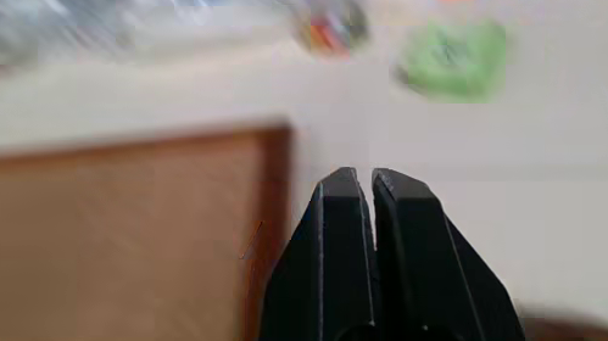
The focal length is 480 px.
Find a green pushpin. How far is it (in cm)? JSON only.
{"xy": [458, 65], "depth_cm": 32.6}
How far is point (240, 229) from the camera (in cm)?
24.0
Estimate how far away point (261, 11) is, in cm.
42.1
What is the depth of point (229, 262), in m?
0.224
